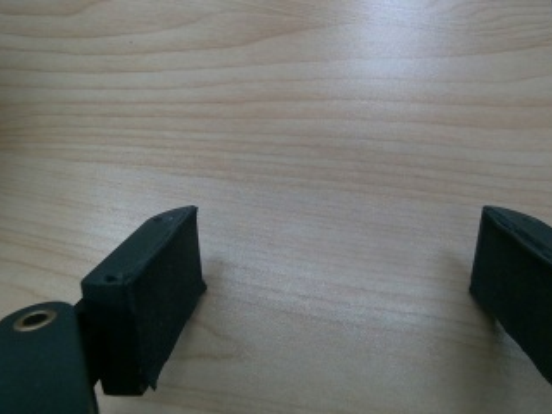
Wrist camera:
Report the depth value at point <487, 306>.
a: 0.06m
b: 0.09m
Answer:
b
Which is the far one, point <287, 71> or point <261, 256>?
a: point <287, 71>
b: point <261, 256>
Answer:
a
Can you tell me which is farther away, point <401, 180> or point <456, 47>?
a: point <401, 180>
b: point <456, 47>
Answer:
b
Point <11, 180> or point <256, 335>, which one's closer?
a: point <256, 335>
b: point <11, 180>
Answer:
a
